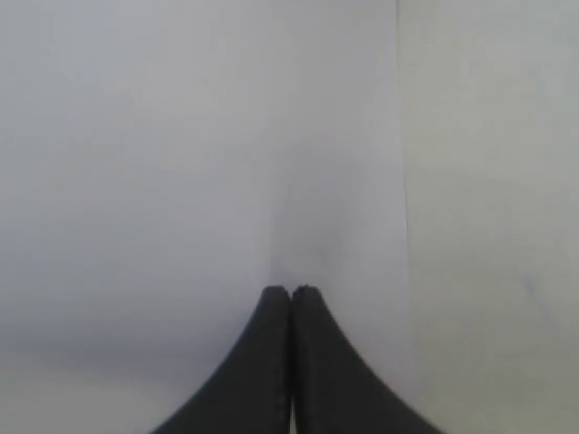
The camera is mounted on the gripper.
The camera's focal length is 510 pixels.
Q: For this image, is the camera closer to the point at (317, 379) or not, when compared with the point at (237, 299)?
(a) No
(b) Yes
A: b
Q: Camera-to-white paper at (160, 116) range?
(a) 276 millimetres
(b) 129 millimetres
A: b
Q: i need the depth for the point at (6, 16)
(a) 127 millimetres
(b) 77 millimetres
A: a
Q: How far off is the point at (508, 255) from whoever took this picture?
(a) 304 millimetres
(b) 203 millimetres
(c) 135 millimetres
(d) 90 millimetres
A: c
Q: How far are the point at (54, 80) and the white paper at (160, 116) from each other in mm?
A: 28 millimetres
